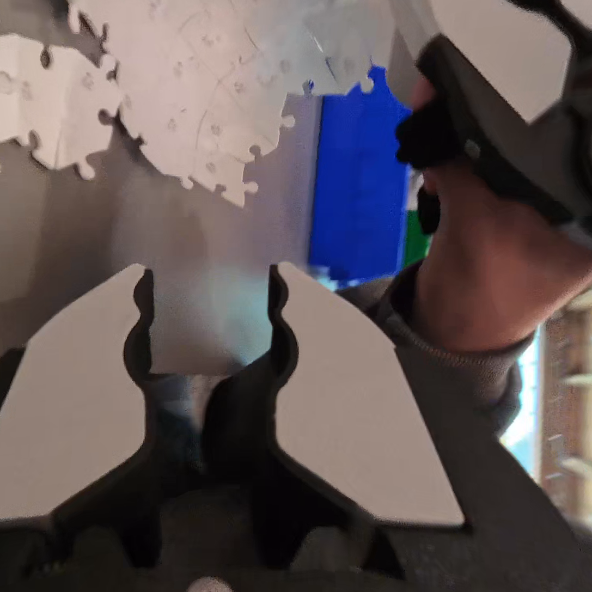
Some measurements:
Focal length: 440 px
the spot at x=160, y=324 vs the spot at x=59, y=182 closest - the spot at x=59, y=182
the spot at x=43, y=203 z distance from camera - 132 mm
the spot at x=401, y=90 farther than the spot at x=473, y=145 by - 39 mm
